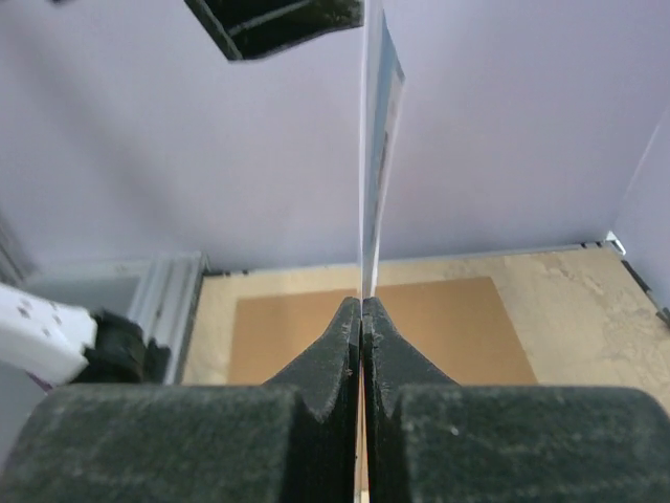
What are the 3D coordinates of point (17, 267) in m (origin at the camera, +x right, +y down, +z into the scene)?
(-0.510, 0.027, 0.762)

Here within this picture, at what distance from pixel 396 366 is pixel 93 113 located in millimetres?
660

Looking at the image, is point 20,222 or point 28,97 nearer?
point 28,97

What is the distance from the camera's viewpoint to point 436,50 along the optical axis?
0.58 metres

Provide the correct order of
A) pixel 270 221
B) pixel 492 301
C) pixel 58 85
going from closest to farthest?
1. pixel 58 85
2. pixel 492 301
3. pixel 270 221

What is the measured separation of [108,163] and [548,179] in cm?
67.8

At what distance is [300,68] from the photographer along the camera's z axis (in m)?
0.59

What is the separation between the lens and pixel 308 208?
74.2 cm

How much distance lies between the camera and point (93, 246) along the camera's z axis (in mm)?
770

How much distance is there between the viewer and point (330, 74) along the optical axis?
0.60 m

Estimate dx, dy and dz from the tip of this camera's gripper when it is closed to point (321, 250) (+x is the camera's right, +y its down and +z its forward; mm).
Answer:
(-30, -18, 654)

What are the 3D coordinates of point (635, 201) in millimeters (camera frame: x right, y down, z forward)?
(509, -84, 731)

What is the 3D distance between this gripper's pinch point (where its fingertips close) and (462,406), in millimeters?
117

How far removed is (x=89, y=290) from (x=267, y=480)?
0.81 metres

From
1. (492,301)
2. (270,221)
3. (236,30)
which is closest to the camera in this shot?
(236,30)

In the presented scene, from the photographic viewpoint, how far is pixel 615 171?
2.376 feet

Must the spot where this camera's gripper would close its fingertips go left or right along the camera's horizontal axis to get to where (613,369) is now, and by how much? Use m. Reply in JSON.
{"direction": "right", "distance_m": 0.367}

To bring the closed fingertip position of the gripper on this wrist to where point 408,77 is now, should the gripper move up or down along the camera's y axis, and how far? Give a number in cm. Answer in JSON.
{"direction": "up", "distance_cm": 25.1}

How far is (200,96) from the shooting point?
61.4 cm

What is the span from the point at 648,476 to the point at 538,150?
2.452 feet

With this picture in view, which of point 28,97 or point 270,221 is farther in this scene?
point 270,221

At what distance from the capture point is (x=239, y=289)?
2.388ft

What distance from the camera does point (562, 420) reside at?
0.03 meters

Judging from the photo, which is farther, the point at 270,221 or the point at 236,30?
the point at 270,221

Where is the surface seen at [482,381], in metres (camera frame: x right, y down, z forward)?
(0.192, 0.170, 0.577)

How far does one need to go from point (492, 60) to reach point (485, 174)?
0.18 metres

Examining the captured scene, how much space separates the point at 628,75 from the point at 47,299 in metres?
0.93
